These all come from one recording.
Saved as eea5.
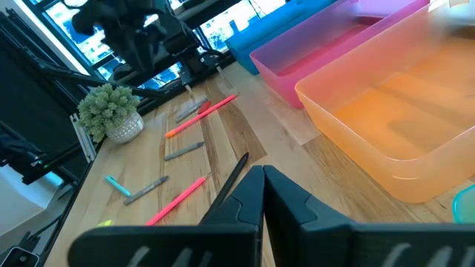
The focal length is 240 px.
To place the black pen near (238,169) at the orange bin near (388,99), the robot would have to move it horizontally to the right in the image.
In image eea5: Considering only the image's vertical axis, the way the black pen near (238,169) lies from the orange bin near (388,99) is down.
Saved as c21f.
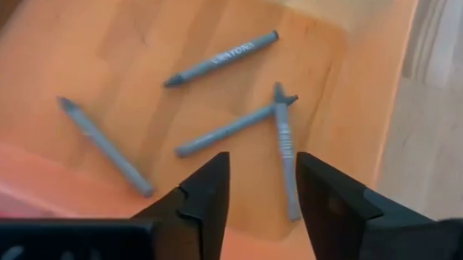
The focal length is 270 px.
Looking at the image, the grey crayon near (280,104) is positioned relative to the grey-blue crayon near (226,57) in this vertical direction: down.
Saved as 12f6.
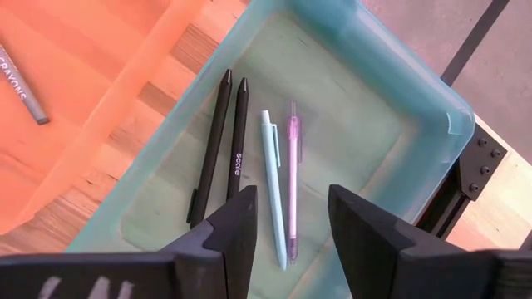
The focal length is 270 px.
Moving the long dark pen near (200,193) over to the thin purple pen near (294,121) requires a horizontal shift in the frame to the right.
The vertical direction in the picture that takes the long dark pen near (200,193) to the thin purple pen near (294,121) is up.
